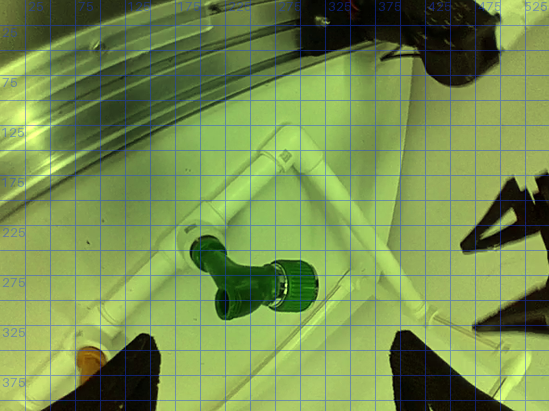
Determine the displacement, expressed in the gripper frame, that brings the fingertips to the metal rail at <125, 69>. left: 0.103 m, up: 0.076 m, forward: 0.145 m
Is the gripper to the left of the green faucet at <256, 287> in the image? no
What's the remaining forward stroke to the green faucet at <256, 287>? 0.082 m
